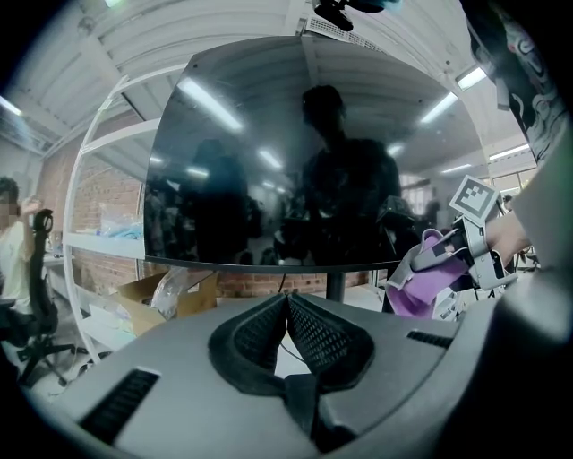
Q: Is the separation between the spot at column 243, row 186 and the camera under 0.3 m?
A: yes
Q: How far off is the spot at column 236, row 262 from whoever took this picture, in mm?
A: Roughly 241 mm from the viewpoint.
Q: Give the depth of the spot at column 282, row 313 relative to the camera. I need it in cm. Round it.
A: The depth is 10 cm.
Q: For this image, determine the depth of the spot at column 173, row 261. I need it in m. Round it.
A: Depth: 0.24 m.
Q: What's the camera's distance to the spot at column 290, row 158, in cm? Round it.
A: Its depth is about 23 cm.
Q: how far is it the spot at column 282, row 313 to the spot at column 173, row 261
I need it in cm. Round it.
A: They're about 29 cm apart.
